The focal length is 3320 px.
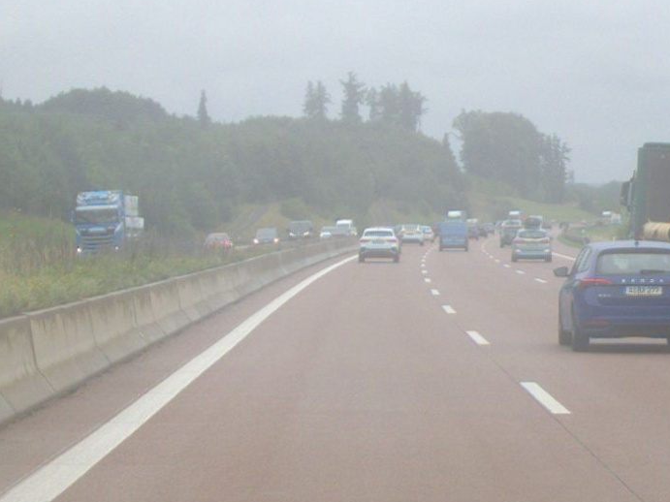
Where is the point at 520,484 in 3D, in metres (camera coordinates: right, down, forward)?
(1.15, 1.44, 20.69)

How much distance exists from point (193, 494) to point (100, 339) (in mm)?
15140

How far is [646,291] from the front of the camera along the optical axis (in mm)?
41859

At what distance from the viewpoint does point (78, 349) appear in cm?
3202

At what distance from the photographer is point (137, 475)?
836 inches

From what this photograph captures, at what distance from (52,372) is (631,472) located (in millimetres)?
9240

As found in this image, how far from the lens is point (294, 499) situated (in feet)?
63.8

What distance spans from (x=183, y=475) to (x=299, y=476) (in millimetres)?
746

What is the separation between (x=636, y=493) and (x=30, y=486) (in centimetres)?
373

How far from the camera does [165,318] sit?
4418 centimetres

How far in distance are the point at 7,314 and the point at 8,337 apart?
0.19m

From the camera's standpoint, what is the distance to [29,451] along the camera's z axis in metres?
23.5

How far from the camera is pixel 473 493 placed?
778 inches

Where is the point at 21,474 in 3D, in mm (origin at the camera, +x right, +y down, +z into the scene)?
(-2022, 1436, 21477)

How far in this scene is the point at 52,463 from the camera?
22.4m

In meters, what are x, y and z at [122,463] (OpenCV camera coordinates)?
(-1.44, 1.43, 22.53)

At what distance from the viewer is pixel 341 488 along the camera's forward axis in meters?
20.2
